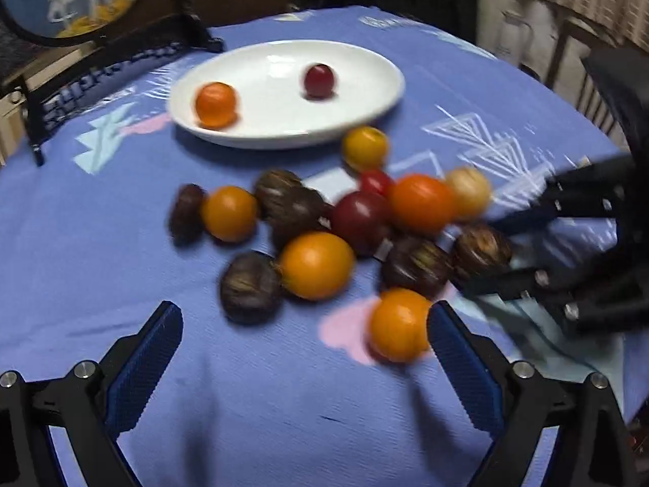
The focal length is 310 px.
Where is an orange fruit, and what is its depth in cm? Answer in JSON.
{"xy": [317, 262], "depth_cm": 15.9}
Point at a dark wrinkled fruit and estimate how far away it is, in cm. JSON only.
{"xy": [250, 289], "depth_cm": 16.3}
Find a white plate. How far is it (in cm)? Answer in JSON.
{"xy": [275, 118], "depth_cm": 30.1}
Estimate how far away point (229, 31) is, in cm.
59.9
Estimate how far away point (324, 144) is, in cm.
27.5
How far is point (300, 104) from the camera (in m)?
0.318
